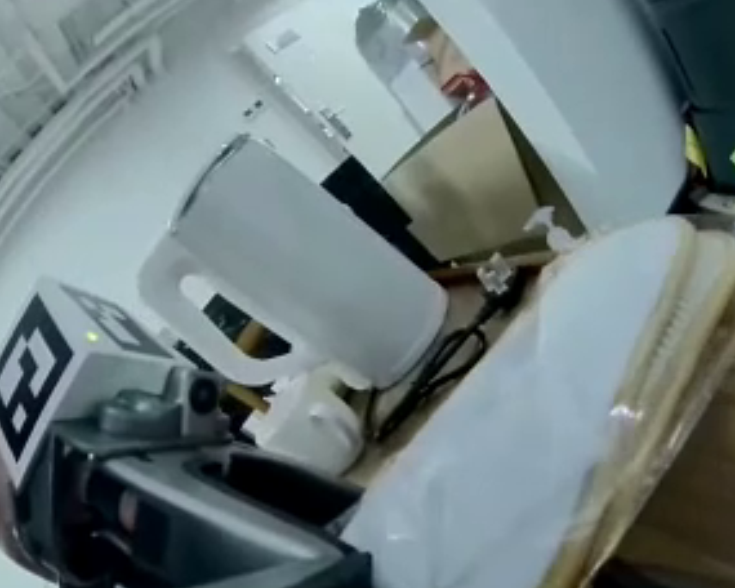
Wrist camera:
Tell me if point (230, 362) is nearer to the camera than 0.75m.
Yes
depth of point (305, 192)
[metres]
0.38m
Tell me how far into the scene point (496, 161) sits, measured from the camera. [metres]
0.69m
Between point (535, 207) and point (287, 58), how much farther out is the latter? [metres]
2.54m
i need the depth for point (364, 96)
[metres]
3.35m
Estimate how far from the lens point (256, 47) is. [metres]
3.15m
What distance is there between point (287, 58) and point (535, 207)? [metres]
3.26m
